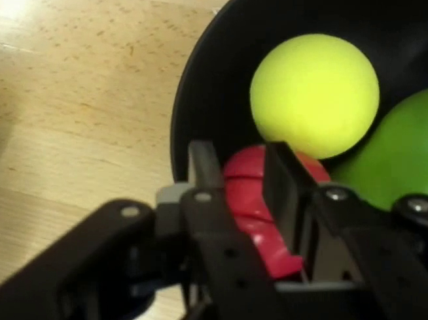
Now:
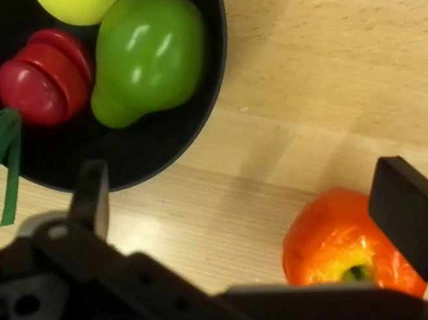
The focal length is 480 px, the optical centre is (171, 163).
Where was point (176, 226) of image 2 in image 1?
out of view
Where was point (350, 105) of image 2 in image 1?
out of view
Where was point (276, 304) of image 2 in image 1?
on the gripper
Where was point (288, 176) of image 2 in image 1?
out of view
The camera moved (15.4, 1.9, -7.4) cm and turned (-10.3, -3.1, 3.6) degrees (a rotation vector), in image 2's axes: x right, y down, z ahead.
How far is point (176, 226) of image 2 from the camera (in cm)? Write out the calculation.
In image 1: out of view, so can't triangulate
Depth by eye ≈ 34.8 cm
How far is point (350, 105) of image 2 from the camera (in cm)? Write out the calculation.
In image 1: out of view, so can't triangulate
Depth by eye ≈ 29.9 cm
